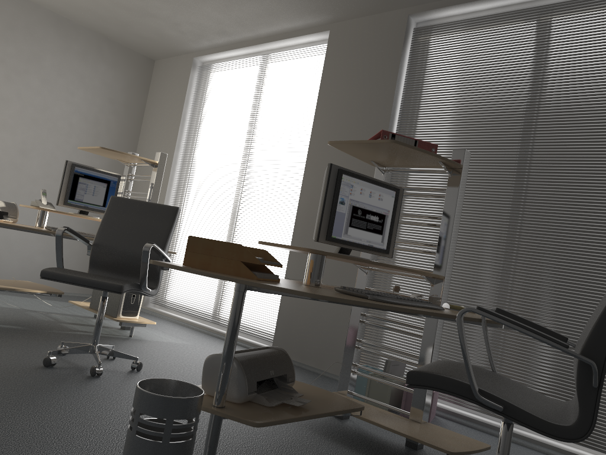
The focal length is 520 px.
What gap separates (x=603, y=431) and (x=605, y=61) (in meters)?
2.20

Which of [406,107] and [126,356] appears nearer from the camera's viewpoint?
[126,356]

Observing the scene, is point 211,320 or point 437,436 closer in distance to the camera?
point 437,436

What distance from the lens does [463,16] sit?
4.03 m

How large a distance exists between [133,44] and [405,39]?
11.3 feet

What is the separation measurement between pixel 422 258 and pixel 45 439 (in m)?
2.67

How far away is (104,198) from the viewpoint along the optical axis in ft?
14.7

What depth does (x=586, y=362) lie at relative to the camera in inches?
57.7

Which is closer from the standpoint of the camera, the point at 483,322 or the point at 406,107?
the point at 483,322

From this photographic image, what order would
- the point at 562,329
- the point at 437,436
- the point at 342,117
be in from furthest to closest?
the point at 342,117 → the point at 562,329 → the point at 437,436

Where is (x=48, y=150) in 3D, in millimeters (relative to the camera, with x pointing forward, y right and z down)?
(5689, -2755, -831)

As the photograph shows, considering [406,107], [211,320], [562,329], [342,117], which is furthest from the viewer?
[211,320]

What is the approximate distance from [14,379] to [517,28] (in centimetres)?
378

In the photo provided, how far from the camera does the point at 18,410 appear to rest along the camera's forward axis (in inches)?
87.1

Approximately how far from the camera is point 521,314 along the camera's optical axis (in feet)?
10.9

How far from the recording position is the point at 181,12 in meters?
5.04

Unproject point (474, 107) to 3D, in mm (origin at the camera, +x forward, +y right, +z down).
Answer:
(3771, 1231, -861)

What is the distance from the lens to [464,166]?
276 cm

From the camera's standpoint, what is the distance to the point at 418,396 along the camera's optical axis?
2686 millimetres

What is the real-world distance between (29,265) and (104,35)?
2718 mm

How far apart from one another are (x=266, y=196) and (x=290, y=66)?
4.26 ft

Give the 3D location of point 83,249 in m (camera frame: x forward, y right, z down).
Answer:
(6.08, -2.54, 0.26)

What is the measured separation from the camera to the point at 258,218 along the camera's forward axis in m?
5.15
